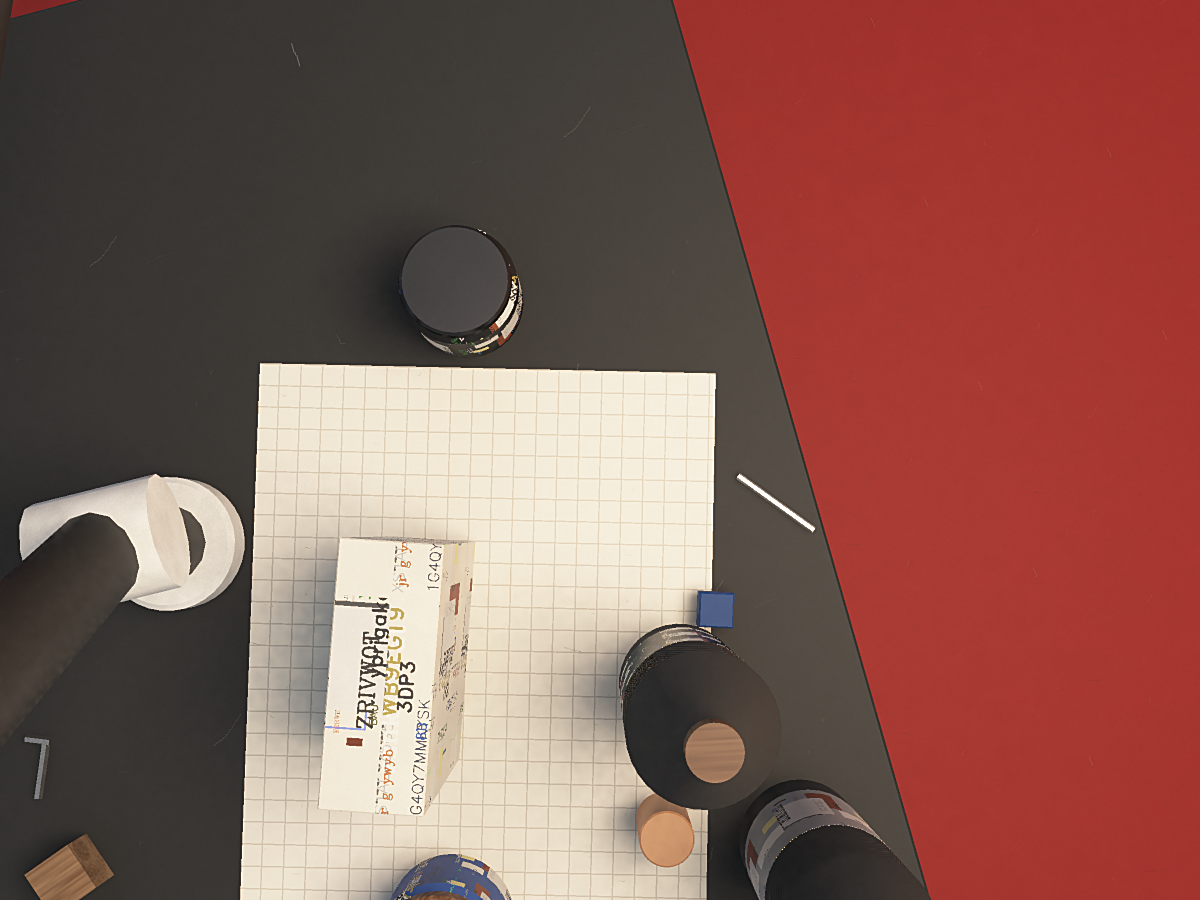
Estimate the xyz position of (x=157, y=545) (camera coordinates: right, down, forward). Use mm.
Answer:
(-266, 57, 831)

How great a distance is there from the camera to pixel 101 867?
0.988 metres

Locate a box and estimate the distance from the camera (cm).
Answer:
(395, 673), 80.1 cm

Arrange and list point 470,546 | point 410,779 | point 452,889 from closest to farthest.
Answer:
point 410,779 → point 452,889 → point 470,546

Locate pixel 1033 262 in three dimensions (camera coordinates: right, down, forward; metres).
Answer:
(0.621, -0.269, 1.979)

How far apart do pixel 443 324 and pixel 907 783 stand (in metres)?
1.272

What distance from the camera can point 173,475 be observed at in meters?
1.015

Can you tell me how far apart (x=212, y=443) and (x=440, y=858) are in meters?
0.343

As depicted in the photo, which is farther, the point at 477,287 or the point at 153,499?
the point at 477,287

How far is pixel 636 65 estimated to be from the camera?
1033mm

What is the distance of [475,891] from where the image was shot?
3.003 feet

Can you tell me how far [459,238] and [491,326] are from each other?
6.3cm

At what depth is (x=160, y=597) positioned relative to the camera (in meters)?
0.975

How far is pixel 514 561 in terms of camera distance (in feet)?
3.315

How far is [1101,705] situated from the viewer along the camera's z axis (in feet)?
6.373

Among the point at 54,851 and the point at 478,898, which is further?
the point at 54,851

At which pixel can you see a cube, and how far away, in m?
(70, 872), 0.962 m

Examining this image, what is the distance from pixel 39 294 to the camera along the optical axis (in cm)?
102.2

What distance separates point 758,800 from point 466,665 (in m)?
0.231
